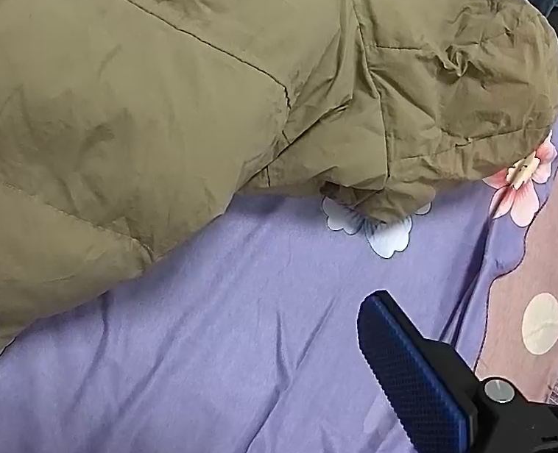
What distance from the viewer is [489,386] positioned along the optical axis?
0.085 metres

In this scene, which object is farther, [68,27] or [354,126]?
[354,126]

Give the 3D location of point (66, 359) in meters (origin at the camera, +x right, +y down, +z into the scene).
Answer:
(-0.160, 0.110, 0.320)

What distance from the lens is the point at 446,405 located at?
0.084 m

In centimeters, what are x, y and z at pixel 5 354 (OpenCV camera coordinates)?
(-21.0, 11.0, 30.6)

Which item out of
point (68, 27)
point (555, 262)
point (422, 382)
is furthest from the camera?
point (555, 262)

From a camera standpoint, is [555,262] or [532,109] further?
[555,262]

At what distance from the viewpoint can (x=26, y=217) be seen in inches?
8.29

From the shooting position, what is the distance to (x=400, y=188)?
1.212 ft

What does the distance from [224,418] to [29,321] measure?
17.8cm

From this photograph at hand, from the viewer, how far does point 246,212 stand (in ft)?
1.238

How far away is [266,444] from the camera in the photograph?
1.179 ft

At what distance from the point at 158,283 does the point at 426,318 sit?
25.5 centimetres

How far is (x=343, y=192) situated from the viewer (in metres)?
0.391

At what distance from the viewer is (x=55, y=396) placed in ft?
1.029

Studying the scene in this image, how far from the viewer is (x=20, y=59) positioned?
7.10 inches

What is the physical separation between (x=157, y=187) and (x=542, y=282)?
1.634ft

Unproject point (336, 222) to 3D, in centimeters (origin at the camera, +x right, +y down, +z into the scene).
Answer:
(5.1, -0.3, 40.2)

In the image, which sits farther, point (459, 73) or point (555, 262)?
point (555, 262)

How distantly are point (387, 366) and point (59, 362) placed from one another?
0.293m

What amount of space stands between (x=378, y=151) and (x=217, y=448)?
0.273 m

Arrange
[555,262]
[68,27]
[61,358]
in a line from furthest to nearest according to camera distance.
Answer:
[555,262] → [61,358] → [68,27]

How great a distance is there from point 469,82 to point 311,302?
22.9 cm
